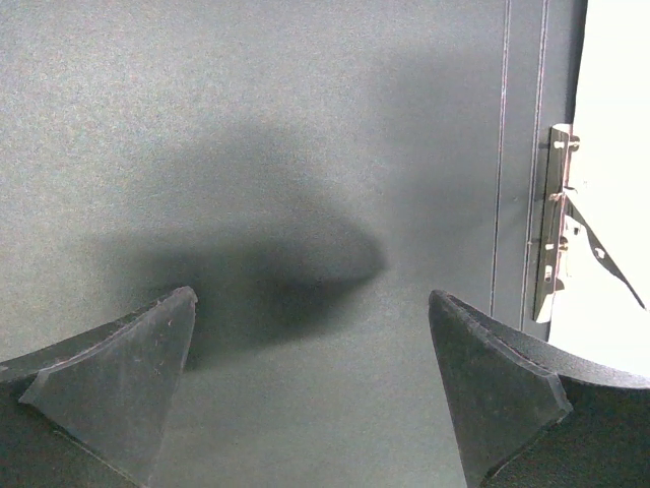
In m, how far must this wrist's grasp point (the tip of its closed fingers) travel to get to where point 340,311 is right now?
0.029

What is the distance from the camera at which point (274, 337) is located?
0.168m

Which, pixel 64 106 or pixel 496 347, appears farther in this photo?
pixel 64 106

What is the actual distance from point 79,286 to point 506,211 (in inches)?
7.12

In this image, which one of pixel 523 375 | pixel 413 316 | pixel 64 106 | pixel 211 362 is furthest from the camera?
pixel 413 316

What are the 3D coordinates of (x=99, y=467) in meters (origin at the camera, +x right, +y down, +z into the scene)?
(-0.051, 0.049, 0.088)

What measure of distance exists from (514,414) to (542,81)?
0.154 metres

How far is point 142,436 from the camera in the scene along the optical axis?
108 mm

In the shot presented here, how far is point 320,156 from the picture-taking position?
0.156 metres

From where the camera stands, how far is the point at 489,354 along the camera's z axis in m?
0.094

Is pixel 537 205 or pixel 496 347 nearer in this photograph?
pixel 496 347

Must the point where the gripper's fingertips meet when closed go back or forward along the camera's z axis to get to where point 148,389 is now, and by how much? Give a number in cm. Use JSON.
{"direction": "back", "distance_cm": 3.7}

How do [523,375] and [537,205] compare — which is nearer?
[523,375]

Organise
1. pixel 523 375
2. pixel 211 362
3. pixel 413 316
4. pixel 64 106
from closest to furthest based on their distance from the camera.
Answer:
pixel 523 375 < pixel 64 106 < pixel 211 362 < pixel 413 316

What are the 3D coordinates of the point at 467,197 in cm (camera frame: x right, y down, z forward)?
(6.2, -2.3, 17.8)

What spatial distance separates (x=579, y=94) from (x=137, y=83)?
18.7 centimetres

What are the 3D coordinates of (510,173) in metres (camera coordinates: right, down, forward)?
(0.083, -0.035, 0.182)

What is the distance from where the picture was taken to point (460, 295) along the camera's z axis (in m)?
0.189

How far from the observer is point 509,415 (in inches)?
3.32

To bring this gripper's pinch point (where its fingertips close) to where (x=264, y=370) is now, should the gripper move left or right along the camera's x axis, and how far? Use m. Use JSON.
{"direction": "left", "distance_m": 0.021}

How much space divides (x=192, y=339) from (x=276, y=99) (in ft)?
0.323

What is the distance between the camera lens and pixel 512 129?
0.580ft

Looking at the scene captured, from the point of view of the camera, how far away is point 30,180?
131 mm

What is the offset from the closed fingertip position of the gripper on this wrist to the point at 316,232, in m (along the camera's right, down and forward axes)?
(0.002, -0.026, 0.014)

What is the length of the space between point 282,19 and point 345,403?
0.162 meters

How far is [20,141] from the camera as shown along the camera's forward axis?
0.127 m

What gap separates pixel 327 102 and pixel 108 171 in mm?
83
